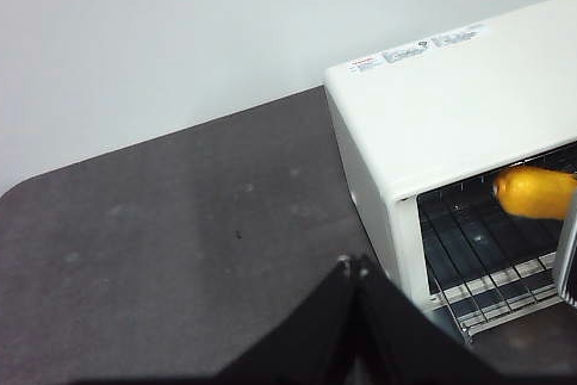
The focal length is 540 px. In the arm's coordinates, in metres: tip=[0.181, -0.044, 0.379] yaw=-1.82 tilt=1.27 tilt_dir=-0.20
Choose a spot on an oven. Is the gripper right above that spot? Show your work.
Oven: at (502, 92)
Where the gripper would land: below the image
Gap right in the image ≈ 0.099 m
Gap up in the image ≈ 0.315 m
Image right, in the arm's axes = (cos(yaw), sin(yaw)) = (cos(-1.82), sin(-1.82)) = (-0.247, -0.969)
Image up, in the arm's axes = (-sin(yaw), cos(yaw)) = (0.969, -0.247)
Move = gap right × image right + gap up × image up = 0.099 × (-0.247, -0.969) + 0.315 × (0.969, -0.247) = (0.281, -0.174) m
Goal = tip + move = (0.181, -0.044) + (0.281, -0.174) = (0.462, -0.218) m
Distance to move = √(0.281² + (-0.174)²) = 0.331 m
Lined up (within 0.02 m)? 0.331 ≥ 0.02, so no
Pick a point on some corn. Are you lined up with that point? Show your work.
Corn: at (537, 192)
Where the gripper would land: below the image
Gap right in the image ≈ 0.102 m
Gap up in the image ≈ 0.213 m
Image right, in the arm's axes = (cos(yaw), sin(yaw)) = (cos(-1.82), sin(-1.82)) = (-0.247, -0.969)
Image up, in the arm's axes = (-sin(yaw), cos(yaw)) = (0.969, -0.247)
Move = gap right × image right + gap up × image up = 0.102 × (-0.247, -0.969) + 0.213 × (0.969, -0.247) = (0.181, -0.151) m
Goal = tip + move = (0.181, -0.044) + (0.181, -0.151) = (0.362, -0.195) m
Distance to move = √(0.181² + (-0.151)²) = 0.236 m
Lined up (within 0.02 m)? 0.236 ≥ 0.02, so no
